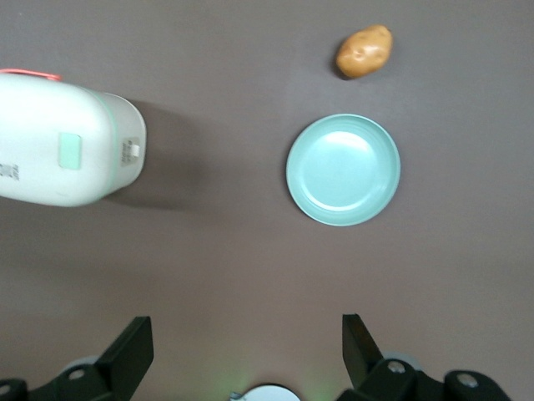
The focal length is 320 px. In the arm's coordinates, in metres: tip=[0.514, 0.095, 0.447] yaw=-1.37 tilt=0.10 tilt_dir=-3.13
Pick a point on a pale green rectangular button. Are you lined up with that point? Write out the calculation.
Pale green rectangular button: pixel (69, 141)
Going straight down, the gripper lands at: (270, 174)
Error right in the picture ≈ -0.246 m
Error up in the picture ≈ 0.075 m
Picture right, in the arm's axes = (cos(yaw), sin(yaw)) = (cos(-1.37), sin(-1.37)) = (0.199, -0.980)
Picture up, in the arm's axes = (-sin(yaw), cos(yaw)) = (0.980, 0.199)
Move = error right × picture right + error up × picture up = -0.246 × (0.199, -0.980) + 0.075 × (0.980, 0.199) = (0.025, 0.256) m
Target = tip + move = (0.514, 0.095) + (0.025, 0.256) = (0.539, 0.351) m
Distance to move = √(0.025² + 0.256²) = 0.257 m
Lined up (within 0.02 m)? 0.257 ≥ 0.02, so no
